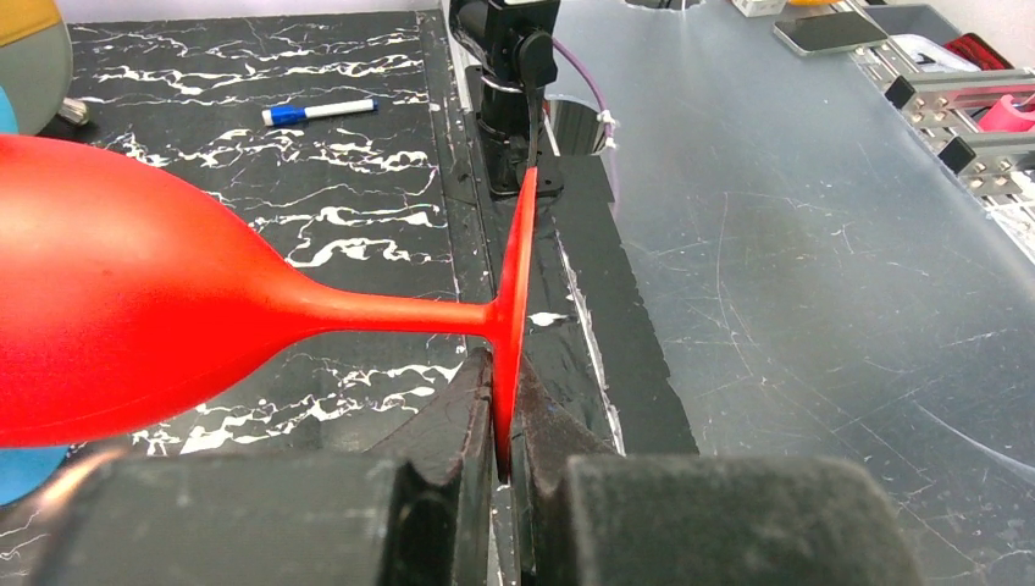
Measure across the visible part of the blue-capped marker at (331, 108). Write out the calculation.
Physical span ≈ 11.1 cm
Edges: (262, 118), (376, 102)
Span in the image = √((376 − 262)² + (118 − 102)²) = 115 px
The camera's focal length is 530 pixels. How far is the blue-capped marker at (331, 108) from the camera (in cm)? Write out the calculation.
Depth = focal length × physical span / span in the image = 530 × 11.1 / 115 = 51.2 cm
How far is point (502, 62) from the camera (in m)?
0.428
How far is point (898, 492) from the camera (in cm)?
36.0
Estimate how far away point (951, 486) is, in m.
0.365
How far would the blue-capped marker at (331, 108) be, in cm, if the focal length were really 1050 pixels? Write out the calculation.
Depth = focal length × physical span / span in the image = 1050 × 11.1 / 115 = 101.3 cm
